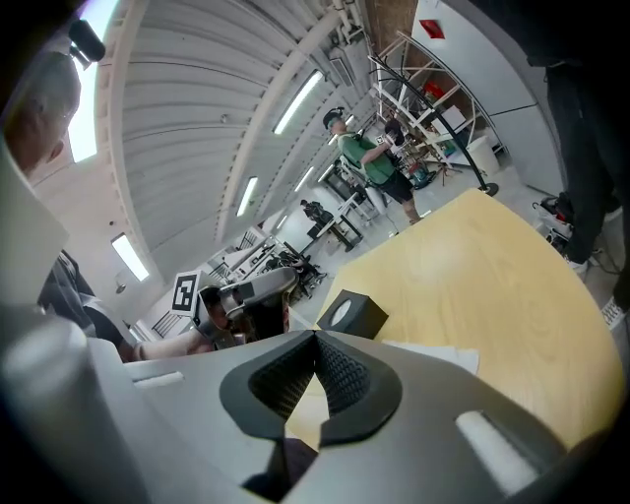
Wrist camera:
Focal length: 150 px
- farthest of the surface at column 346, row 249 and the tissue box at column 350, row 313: The surface at column 346, row 249
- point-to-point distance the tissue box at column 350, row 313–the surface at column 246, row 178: 12.1 feet
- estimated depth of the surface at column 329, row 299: 1.8 feet
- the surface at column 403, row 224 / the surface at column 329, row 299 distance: 7.1 feet
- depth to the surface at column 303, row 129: 10.1 feet
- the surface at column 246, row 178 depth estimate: 9.8 feet
